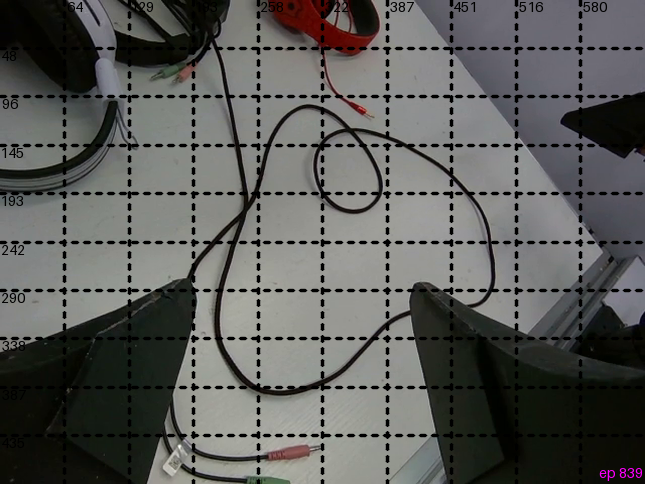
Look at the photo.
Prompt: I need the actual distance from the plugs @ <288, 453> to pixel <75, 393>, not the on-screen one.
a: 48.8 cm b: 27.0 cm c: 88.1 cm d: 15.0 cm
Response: b

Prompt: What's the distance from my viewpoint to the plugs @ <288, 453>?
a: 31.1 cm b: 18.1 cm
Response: a

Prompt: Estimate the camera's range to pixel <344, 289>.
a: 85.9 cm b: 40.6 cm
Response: b

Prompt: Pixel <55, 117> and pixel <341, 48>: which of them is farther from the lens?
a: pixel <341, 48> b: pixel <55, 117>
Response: a

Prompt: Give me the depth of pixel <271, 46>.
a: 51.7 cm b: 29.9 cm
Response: a

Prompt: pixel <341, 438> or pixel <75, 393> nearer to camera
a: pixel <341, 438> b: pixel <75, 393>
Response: b

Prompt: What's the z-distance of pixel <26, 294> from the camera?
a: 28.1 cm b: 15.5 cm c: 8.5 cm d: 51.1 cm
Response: a

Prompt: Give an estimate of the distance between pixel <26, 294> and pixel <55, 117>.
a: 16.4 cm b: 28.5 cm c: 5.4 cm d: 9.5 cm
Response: a

